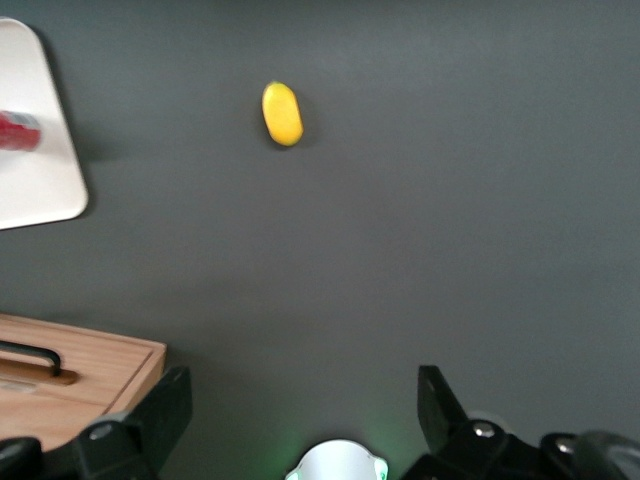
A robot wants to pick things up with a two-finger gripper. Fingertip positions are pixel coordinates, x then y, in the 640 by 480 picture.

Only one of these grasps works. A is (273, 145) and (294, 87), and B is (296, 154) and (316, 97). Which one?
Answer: A

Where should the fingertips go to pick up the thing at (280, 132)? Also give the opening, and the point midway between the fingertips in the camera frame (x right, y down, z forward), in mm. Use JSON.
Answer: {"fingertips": [[259, 121], [305, 110]], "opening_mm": 67, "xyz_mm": [-59, -175, 539]}

